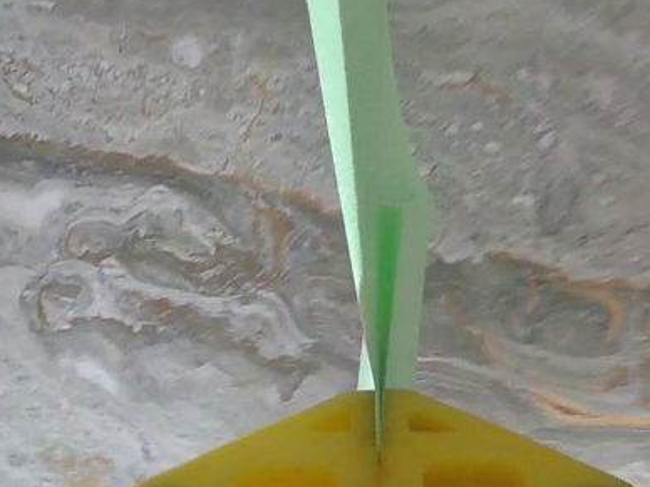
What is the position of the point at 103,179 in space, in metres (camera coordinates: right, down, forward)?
(-0.074, -0.021, 0.222)

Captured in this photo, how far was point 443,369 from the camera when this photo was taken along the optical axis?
0.21 meters

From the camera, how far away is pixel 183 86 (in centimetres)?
20.9

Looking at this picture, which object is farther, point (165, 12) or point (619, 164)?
point (165, 12)

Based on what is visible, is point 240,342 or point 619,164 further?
point 240,342

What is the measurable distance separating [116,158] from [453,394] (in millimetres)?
133

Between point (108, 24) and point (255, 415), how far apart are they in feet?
0.45

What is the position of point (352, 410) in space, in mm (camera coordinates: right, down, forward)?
(4, 21, 85)

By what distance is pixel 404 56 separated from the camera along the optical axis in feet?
0.62

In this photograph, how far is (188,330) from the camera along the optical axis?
0.740 ft

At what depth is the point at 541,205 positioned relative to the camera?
19.0 cm

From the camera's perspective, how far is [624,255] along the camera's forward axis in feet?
0.61

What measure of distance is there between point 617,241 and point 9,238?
20.1 centimetres

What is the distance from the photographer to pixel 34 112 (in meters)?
0.22

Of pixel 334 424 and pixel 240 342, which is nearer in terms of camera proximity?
pixel 334 424

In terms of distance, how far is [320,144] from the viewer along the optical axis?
0.20 m

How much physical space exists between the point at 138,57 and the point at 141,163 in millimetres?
34

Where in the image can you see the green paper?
(350,30)
